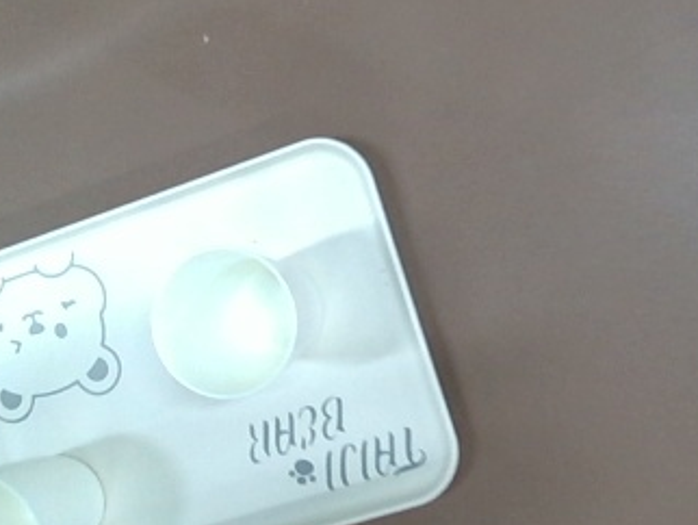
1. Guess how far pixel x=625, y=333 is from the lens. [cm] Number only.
45.9
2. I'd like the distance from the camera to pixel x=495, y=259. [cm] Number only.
47.8
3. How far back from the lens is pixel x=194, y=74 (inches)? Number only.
20.6
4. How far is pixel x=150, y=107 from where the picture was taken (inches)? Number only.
20.9
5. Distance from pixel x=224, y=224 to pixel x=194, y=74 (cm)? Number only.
9.2
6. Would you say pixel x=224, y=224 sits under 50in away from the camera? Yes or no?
yes
